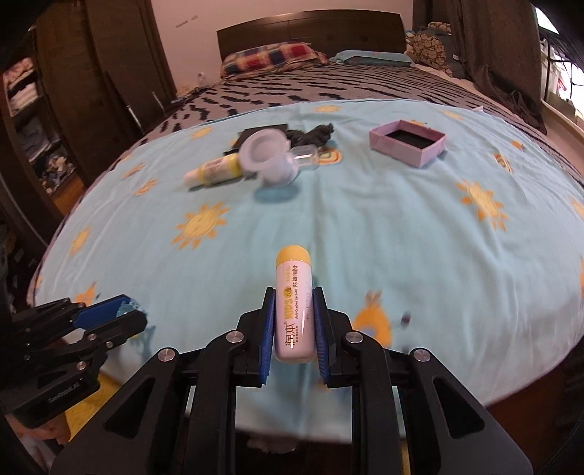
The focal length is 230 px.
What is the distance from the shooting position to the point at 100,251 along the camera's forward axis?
0.228m

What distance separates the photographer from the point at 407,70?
3.019 feet

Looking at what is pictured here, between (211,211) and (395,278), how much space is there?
0.619 ft

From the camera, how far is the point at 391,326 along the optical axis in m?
0.118

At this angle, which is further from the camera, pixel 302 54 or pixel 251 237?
pixel 302 54

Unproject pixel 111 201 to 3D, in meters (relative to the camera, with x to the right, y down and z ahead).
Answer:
(-0.350, -0.077, 0.329)

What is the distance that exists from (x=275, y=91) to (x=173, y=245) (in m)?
0.717

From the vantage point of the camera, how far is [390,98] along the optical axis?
17.09 inches

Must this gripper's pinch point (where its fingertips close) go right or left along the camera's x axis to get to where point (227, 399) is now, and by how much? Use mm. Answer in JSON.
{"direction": "left", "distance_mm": 19}

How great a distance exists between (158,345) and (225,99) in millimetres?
982

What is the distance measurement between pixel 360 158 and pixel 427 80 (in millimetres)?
974

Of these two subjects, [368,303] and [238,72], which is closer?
[368,303]

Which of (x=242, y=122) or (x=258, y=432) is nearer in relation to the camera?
(x=258, y=432)

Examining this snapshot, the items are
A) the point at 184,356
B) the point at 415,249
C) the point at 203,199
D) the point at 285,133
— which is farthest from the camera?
the point at 285,133

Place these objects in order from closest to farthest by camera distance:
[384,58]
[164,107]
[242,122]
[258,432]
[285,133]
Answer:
[258,432], [285,133], [242,122], [384,58], [164,107]

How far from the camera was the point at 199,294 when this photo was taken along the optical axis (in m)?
0.158

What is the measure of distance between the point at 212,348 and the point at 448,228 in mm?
177

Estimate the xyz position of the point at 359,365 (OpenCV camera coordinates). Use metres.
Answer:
(0.023, 0.042, 0.066)

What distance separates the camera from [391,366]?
0.221 feet

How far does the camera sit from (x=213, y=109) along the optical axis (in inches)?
26.42

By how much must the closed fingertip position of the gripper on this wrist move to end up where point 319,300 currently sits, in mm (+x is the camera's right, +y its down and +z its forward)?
(12, -7, -23)

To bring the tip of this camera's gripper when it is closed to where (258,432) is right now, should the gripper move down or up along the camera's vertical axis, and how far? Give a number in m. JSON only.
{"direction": "down", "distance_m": 0.083}

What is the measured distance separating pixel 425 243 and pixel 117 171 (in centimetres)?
65.7

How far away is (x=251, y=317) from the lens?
0.313ft

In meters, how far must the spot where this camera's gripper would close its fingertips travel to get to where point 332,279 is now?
0.032

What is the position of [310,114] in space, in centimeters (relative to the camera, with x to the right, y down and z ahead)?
(3.6, -23.1, 36.5)

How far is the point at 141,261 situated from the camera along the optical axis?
197 mm
